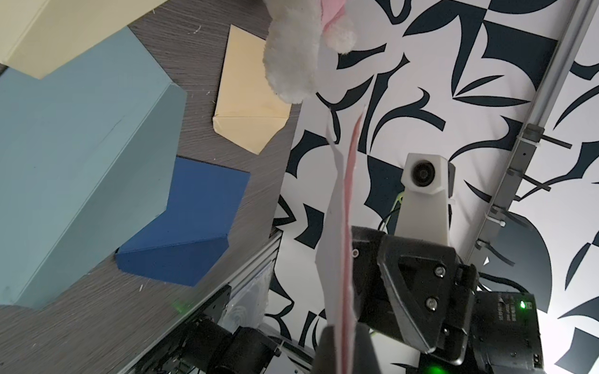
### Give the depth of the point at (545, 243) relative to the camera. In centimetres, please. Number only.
60

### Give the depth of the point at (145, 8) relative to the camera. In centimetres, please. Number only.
24

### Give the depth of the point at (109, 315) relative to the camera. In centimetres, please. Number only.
40

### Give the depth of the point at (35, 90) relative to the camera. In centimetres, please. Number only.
24

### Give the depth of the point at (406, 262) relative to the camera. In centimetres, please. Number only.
21

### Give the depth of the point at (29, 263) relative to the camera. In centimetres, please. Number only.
29

